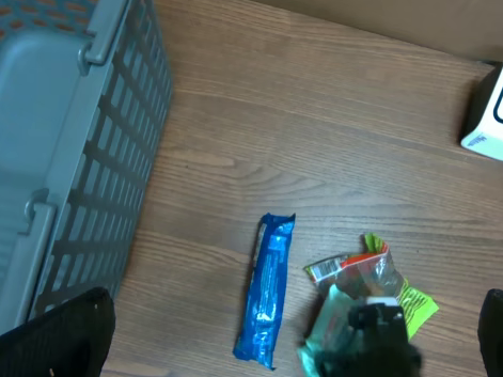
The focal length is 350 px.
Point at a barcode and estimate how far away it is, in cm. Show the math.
Location: (327, 268)
Edge pixels: (313, 274), (340, 263)
Span in pixels = sqrt((340 - 313)^2 + (274 - 263)^2) = 29 px
Physical span: about 3.8 cm
Distance = focal length * physical span / span in pixels = 350 * 3.8 / 29 = 45.9 cm
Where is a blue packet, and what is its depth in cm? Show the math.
Location: (255, 344)
Edge pixels: (250, 286), (284, 292)
Span in pixels = sqrt((284 - 250)^2 + (292 - 286)^2) = 35 px
Physical span: about 4.3 cm
Distance = focal length * physical span / span in pixels = 350 * 4.3 / 35 = 43.0 cm
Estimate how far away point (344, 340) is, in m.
0.380
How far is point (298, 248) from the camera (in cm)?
47.9
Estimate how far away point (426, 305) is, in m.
0.468
